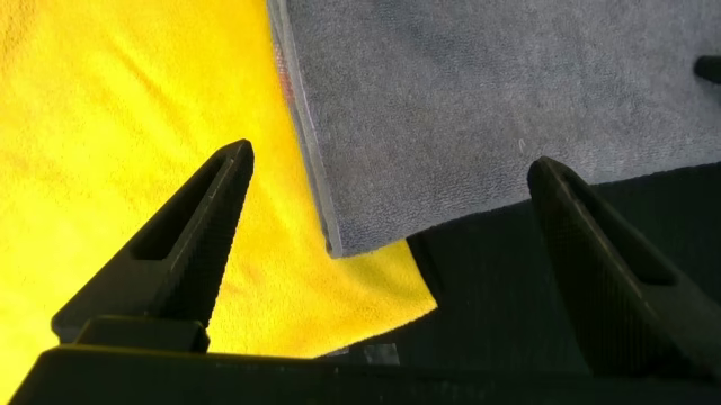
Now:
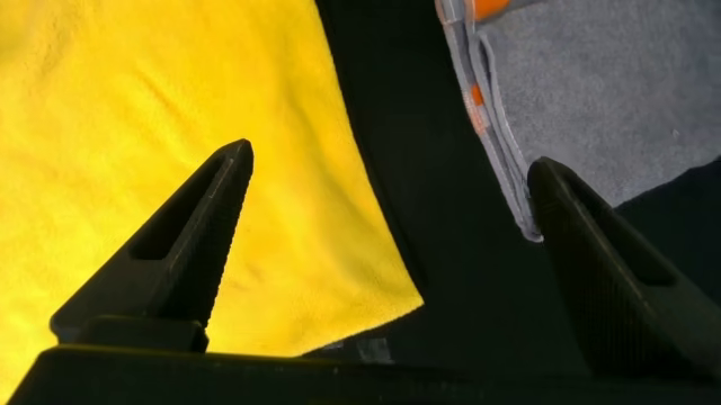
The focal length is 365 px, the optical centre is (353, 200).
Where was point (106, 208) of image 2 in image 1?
[85, 204]
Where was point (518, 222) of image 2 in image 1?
hidden
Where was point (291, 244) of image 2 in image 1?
[292, 244]
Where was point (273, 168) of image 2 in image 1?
[271, 159]
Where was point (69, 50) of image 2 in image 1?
[34, 22]
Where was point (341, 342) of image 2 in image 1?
[348, 348]
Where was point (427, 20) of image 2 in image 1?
out of view
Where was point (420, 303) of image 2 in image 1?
[434, 306]
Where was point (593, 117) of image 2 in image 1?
[629, 101]
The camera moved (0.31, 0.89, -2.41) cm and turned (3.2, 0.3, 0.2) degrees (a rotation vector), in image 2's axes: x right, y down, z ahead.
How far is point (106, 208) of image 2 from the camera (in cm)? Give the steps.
In image 1: (85, 204)
Lens distortion: small
Without the rotation = (85, 204) rotated by (-3.2, -0.3, -0.2) degrees = (81, 225)
Parallax in x = 81 − 106 = -25 px
Pixels from centre = 81 − 353 = -272 px
Depth = (focal length × move right − pixels from centre × move ahead) / parallax = (365 × 0.31 − (-272) × (-2.41)) / (-25) = (113.15 − 655.52) / (-25) = -542.37 / (-25) = 21.7 cm
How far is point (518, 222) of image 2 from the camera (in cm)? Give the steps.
In image 1: hidden, so can't triangulate
Depth ≈ 25.1 cm
